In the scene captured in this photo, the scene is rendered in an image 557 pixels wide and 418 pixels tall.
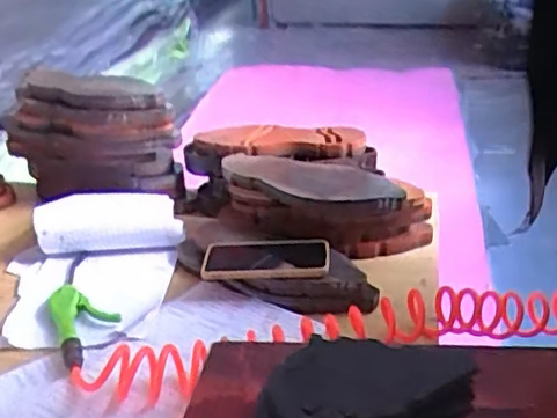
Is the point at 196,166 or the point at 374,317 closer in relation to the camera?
the point at 374,317

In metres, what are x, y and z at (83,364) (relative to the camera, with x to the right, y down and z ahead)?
(-0.227, 0.181, 0.811)

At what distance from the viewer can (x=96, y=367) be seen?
2.624ft

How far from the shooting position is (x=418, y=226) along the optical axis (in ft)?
3.315

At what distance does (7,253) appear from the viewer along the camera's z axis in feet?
3.469

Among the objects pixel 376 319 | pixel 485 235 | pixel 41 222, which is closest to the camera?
pixel 376 319

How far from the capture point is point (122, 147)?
3.537 ft

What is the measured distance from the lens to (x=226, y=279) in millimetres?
931

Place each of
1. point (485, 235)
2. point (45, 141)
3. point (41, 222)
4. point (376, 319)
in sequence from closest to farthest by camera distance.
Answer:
point (376, 319)
point (41, 222)
point (45, 141)
point (485, 235)

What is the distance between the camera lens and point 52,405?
0.740m

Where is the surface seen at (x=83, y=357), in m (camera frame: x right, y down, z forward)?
(-0.227, 0.173, 0.812)

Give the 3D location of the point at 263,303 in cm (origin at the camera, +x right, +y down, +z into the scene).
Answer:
(-1.9, 12.3, 89.2)

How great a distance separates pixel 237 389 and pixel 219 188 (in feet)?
1.791

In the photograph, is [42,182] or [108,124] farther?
[42,182]

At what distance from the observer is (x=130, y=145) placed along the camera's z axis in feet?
3.538

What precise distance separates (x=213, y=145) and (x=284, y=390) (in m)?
0.620

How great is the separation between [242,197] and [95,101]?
264 millimetres

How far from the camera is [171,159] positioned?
3.791 ft

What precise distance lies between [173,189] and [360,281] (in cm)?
39.9

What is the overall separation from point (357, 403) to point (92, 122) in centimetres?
69.8

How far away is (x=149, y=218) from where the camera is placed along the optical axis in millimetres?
1037

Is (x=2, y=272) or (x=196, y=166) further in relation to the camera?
(x=196, y=166)

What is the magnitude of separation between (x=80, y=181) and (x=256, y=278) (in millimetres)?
403
